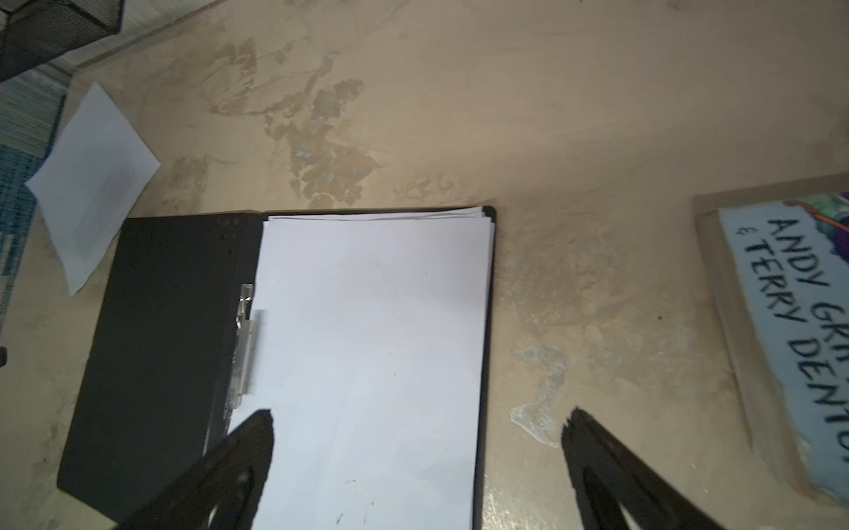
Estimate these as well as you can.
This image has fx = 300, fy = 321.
In the photo, the drawing sheet located at (369, 310) is found to the left of the gripper.
The axial distance from the jaws to the drawing sheet located at (369, 310) is 14 cm.
